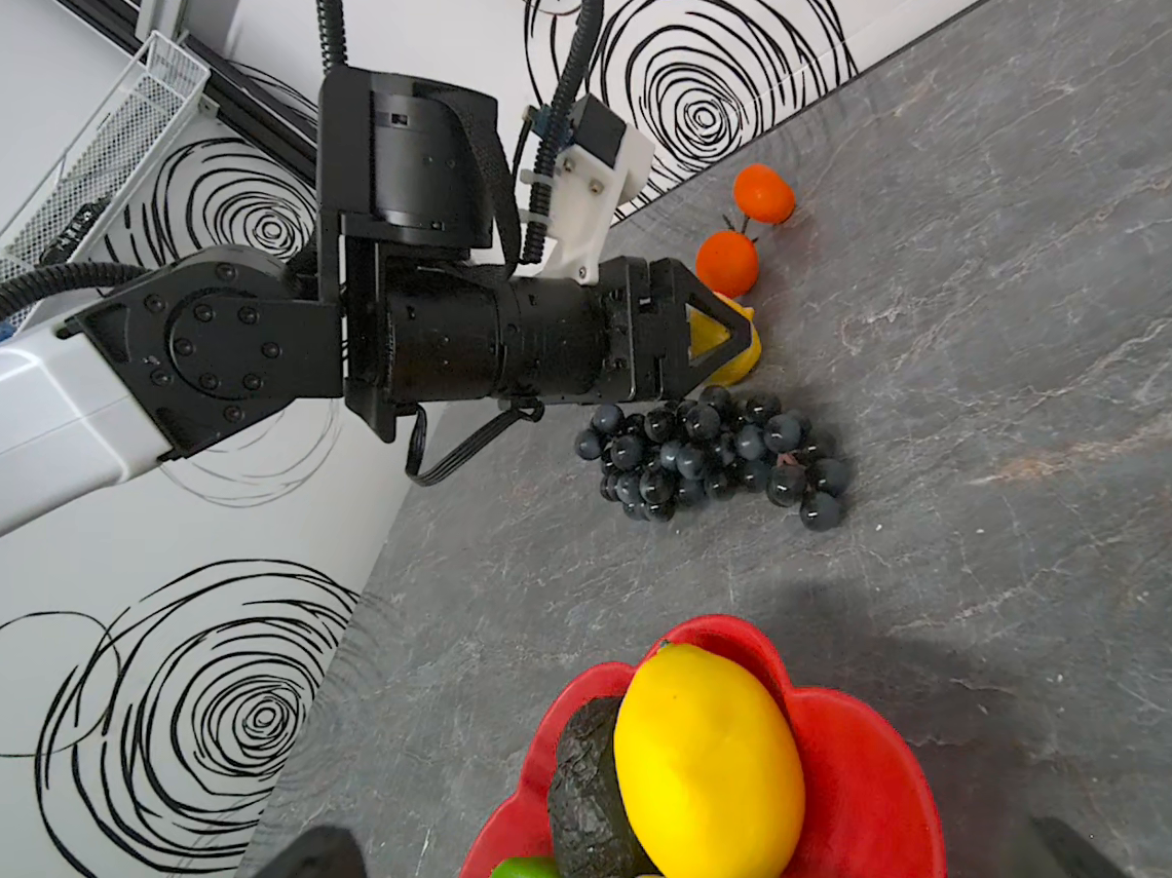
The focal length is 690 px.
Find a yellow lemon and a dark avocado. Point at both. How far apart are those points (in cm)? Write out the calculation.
Yellow lemon: at (707, 758), depth ≈ 23.9 cm
Dark avocado: at (597, 852), depth ≈ 27.4 cm
Gap in the image plane ≈ 6.5 cm
Depth gap = 27.4 - 23.9 = 3.5 cm
Straight-line distance = √(gap in the image plane² + depth gap²) = √(6.5² + 3.5²) = 7.4 cm
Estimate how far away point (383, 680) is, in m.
0.61
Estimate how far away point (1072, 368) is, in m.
0.28
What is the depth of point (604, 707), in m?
0.29
